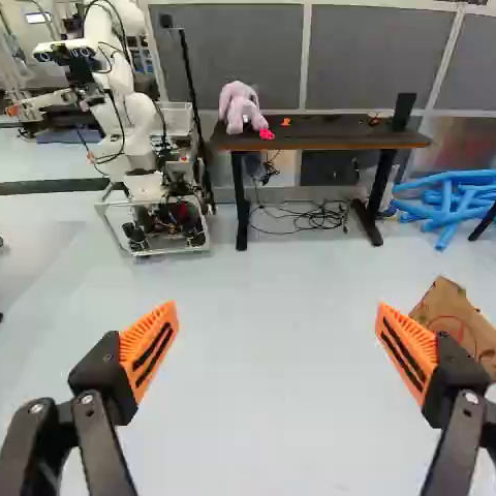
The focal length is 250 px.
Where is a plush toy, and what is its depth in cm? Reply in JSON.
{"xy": [239, 98], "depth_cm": 119.7}
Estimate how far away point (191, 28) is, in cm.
135.4
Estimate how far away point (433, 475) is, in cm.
7.9
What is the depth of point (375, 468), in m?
0.766
